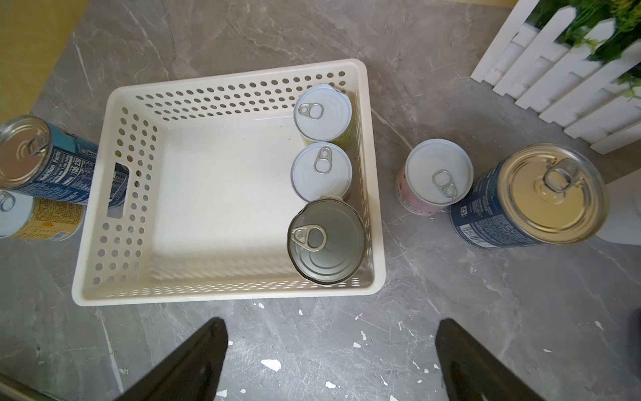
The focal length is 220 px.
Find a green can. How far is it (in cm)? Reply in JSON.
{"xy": [322, 113], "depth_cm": 28.7}
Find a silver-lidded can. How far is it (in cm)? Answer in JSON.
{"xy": [326, 239], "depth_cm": 20.7}
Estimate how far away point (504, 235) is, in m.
0.217
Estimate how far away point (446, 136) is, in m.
0.329
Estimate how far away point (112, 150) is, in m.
0.293
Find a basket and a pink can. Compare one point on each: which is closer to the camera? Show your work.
Basket: at (222, 291), depth ≈ 23.7 cm
Pink can: at (321, 169), depth ≈ 27.2 cm
Compare the depths: 23.7 < 27.2
Closer to the camera: basket
